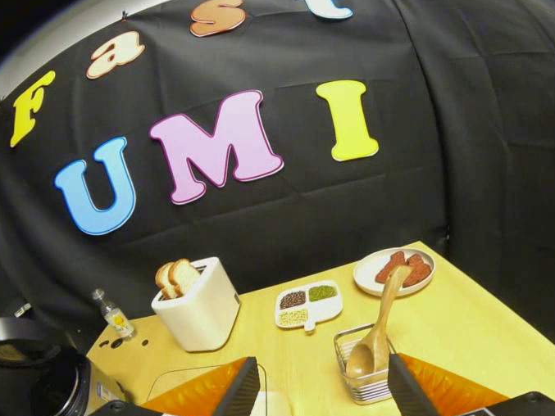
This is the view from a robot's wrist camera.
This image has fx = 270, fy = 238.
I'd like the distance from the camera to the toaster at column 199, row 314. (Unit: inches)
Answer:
Approx. 19.6 in
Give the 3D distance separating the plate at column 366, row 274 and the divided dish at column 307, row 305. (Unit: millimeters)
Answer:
Approx. 177 mm
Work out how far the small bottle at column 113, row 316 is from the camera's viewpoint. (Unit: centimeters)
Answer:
Approx. 64.1 cm
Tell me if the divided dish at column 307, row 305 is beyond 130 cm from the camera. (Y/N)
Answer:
N
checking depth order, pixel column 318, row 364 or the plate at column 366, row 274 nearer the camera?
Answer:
Pixel column 318, row 364
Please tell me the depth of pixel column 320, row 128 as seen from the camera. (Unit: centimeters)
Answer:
Approx. 80.5 cm
